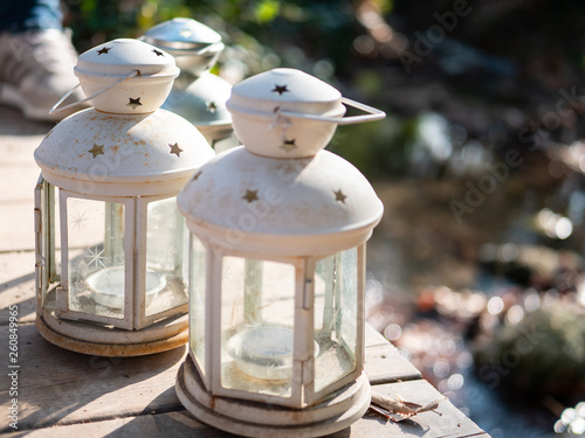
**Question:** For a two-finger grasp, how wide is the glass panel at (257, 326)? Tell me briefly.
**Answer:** Close to 1.8 inches.

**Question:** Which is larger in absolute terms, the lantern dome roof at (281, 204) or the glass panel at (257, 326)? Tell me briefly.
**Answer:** Probably the lantern dome roof.

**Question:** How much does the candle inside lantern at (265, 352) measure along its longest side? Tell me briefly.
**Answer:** Roughly 2.2 inches.

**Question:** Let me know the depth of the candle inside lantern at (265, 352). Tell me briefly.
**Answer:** Its depth is about 30.6 inches.

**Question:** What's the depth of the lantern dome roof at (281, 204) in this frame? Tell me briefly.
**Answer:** The camera is 28.0 inches from the lantern dome roof at (281, 204).

